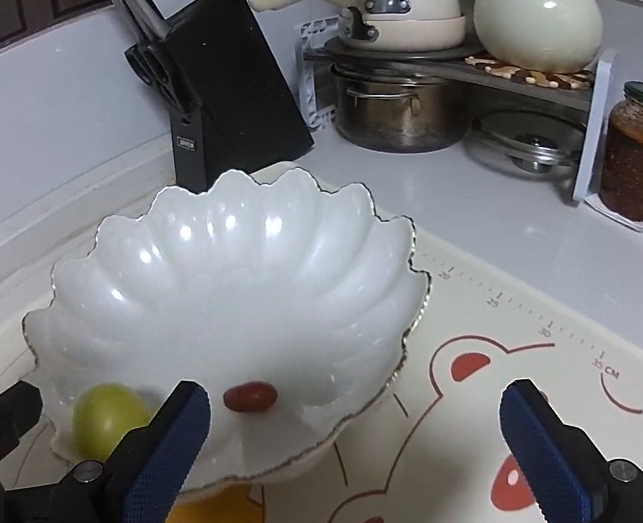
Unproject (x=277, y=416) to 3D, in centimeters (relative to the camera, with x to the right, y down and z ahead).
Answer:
(-2.8, 9.5, 24.4)

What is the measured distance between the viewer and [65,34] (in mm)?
356

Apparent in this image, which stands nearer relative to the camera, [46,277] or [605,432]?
[605,432]

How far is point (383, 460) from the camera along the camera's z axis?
22.3 cm

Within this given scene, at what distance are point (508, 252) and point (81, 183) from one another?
49.0 cm

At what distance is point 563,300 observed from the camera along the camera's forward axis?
0.990 ft

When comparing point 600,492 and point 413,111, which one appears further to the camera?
point 413,111

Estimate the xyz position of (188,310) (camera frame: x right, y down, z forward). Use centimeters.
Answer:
(-10.9, 3.9, 32.9)

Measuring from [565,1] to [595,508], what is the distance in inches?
18.18

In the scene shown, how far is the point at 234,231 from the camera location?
36.3cm

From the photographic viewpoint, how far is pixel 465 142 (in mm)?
550

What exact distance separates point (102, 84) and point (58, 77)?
0.060 m

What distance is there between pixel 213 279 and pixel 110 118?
0.272 metres

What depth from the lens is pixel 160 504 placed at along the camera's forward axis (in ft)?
0.258

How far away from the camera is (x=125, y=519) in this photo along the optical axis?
0.207 ft

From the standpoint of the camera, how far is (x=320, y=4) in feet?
1.686

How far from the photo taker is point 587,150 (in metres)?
0.346

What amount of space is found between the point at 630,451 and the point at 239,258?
1.115ft

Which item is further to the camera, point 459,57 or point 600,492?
point 459,57

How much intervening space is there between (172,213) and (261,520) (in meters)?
0.264

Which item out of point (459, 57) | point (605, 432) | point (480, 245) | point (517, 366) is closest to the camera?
point (605, 432)

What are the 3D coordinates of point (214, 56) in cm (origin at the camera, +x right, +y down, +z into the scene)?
(-11.4, -21.3, 38.7)

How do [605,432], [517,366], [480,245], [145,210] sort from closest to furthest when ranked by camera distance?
[605,432], [517,366], [480,245], [145,210]
